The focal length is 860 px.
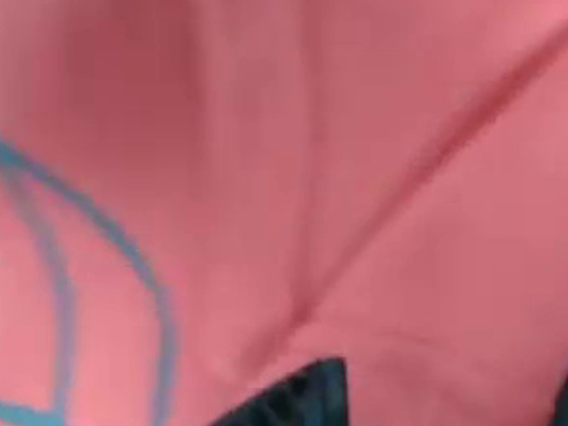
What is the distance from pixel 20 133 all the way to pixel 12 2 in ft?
0.072

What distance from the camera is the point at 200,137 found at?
6.00 inches

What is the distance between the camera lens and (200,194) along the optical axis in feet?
0.505

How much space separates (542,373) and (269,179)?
56 millimetres

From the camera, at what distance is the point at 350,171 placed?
0.474 ft

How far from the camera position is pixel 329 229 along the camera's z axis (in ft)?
0.481

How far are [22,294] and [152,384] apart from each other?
0.028m

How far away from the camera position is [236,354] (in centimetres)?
15.5

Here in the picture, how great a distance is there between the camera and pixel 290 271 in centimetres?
15.0

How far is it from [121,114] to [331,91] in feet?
0.121

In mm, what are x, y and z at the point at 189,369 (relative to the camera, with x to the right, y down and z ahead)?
(-17, 28, 159)

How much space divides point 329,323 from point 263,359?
0.015 meters

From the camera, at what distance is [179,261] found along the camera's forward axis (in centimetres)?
15.7

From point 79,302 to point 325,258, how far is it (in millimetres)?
47

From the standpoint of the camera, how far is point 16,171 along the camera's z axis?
160 millimetres

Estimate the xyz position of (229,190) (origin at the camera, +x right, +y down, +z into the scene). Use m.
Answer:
(-0.009, -0.004, 0.152)

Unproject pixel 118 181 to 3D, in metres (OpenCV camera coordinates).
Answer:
(-0.029, -0.005, 0.157)

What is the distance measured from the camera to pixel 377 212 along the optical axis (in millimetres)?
143
